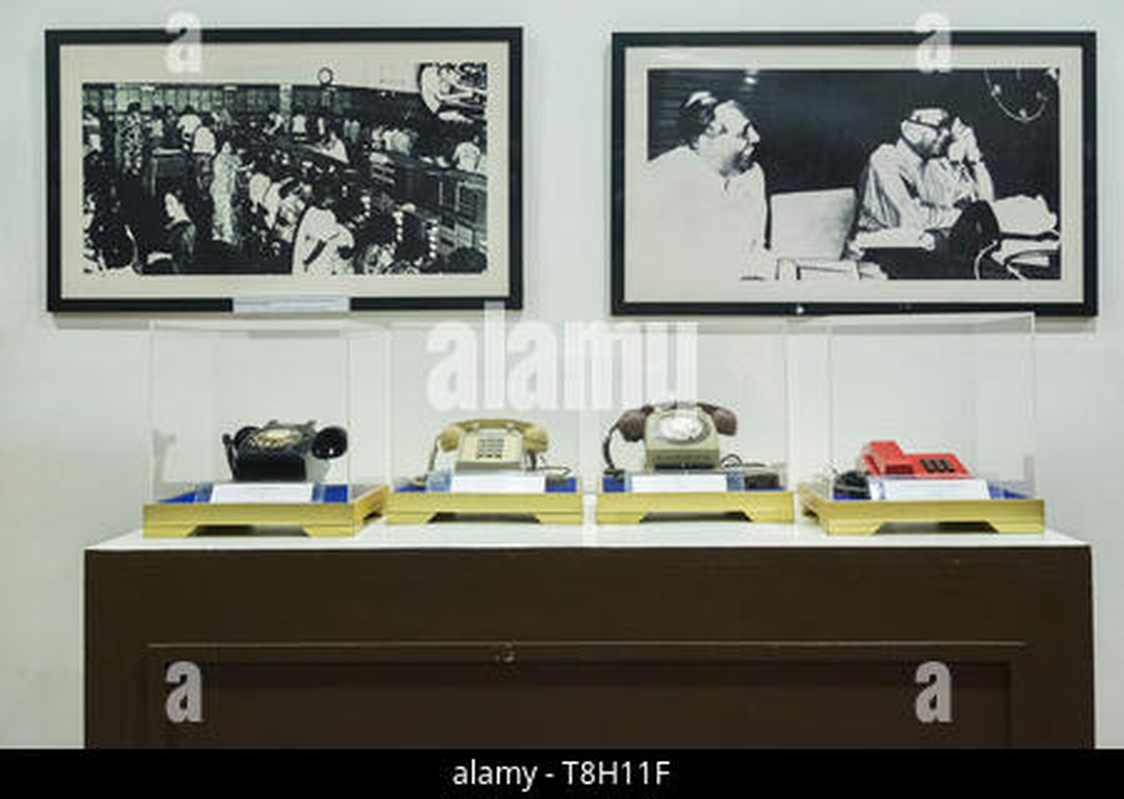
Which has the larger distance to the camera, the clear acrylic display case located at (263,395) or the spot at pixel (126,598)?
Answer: clear acrylic display case located at (263,395)
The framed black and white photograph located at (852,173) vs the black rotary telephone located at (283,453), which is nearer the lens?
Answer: black rotary telephone
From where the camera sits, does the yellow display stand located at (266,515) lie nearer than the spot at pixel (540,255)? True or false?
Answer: true
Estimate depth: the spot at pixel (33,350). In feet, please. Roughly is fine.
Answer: 8
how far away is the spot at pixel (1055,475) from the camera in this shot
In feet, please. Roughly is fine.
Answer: 8
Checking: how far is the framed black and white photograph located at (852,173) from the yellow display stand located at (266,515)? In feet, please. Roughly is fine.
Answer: 4
